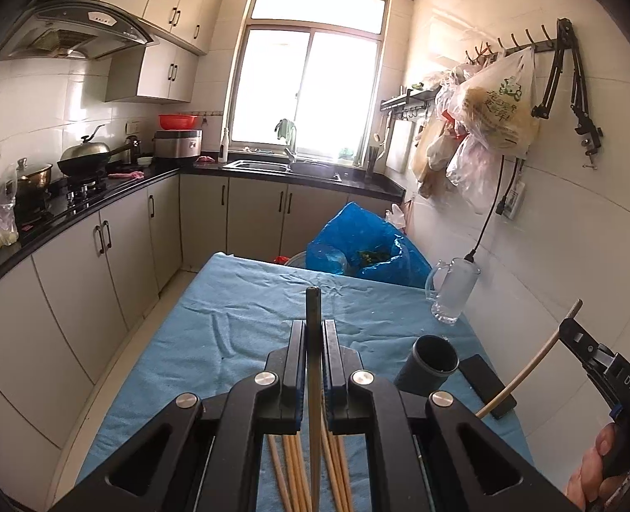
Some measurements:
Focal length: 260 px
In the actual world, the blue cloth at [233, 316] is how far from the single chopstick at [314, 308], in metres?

0.408m

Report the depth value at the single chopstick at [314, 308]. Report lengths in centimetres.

11.7cm

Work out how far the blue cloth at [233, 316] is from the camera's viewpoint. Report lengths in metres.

0.480m

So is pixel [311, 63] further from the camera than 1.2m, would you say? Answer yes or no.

yes

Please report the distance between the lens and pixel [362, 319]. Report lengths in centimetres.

54.6cm

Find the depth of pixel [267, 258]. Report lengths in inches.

67.7in

